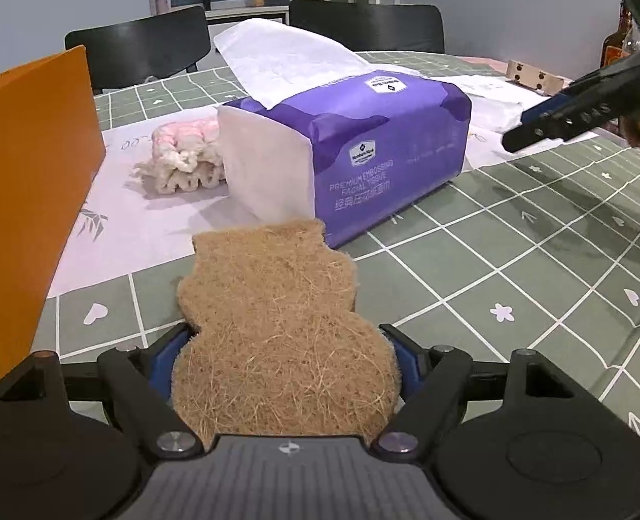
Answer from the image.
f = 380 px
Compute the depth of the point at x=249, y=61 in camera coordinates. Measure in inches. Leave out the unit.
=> 7.8
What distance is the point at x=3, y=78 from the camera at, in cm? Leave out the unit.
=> 23.6
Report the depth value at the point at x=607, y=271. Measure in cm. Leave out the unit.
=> 20.0
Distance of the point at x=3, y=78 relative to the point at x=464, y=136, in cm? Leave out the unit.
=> 41.7
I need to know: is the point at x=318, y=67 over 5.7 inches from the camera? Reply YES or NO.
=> YES
